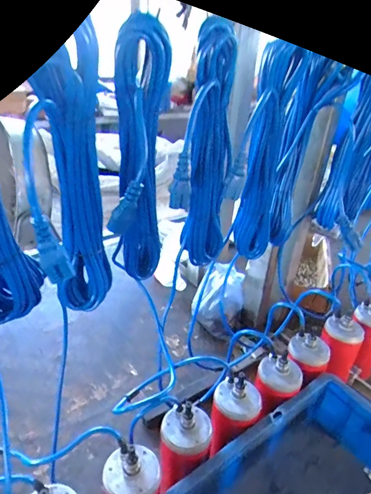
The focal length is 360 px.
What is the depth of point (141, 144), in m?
0.44
